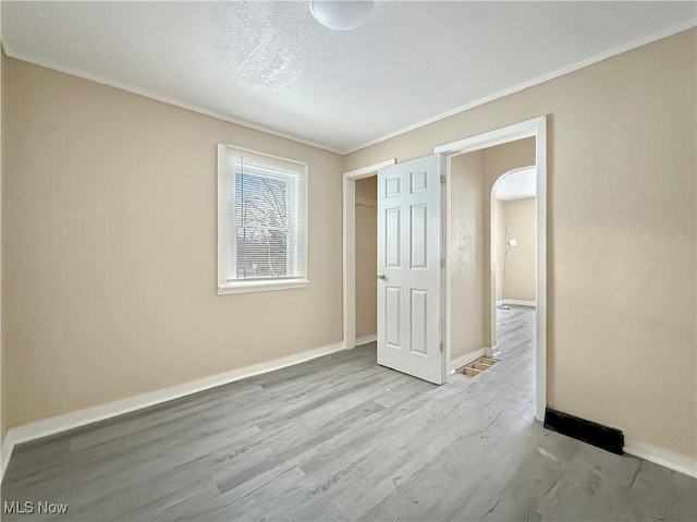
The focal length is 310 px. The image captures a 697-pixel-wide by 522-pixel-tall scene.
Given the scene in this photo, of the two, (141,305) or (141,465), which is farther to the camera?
(141,305)

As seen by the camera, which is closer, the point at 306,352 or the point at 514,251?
the point at 306,352

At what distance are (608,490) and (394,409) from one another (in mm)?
1317

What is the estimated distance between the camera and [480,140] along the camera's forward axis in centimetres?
264

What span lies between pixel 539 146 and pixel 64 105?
11.4ft

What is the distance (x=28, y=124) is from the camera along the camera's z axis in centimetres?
205

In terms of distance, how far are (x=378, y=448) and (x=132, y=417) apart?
6.16 feet

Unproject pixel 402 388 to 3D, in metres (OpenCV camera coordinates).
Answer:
(0.50, 1.19, 2.85)

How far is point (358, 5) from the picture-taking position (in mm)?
1519

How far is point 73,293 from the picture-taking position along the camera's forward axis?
2.20m

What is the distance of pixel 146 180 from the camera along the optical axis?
8.22 ft

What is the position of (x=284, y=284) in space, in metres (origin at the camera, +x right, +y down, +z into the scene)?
(-0.71, 0.27, 3.41)

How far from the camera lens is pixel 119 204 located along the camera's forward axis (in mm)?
2379

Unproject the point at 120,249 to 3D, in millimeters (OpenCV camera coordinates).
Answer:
(-1781, -94, 2385)

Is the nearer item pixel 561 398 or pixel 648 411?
pixel 648 411

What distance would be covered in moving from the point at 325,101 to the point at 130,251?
2.03 metres

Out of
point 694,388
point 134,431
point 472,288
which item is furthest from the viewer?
point 472,288

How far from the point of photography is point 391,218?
3.32 m

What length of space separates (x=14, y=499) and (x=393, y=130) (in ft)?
12.6

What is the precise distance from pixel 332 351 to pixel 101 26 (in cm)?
351

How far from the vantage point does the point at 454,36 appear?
185 centimetres

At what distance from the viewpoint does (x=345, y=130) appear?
10.8 feet

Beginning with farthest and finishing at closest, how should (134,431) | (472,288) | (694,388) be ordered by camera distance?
(472,288), (134,431), (694,388)
